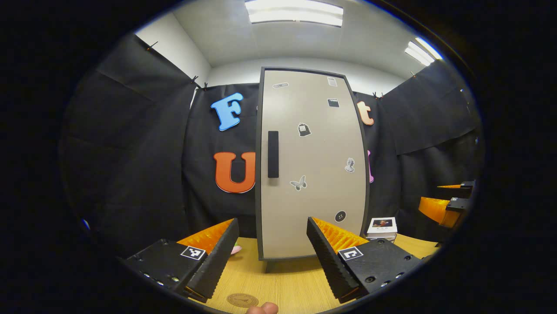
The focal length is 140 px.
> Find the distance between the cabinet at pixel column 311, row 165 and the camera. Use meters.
0.440 m
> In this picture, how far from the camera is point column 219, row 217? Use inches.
32.6 in
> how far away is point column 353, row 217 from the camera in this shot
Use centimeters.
40.7 cm
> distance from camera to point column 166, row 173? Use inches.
28.1 in
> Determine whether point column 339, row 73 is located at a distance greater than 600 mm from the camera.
yep
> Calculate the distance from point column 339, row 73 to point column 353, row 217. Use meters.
1.992 m
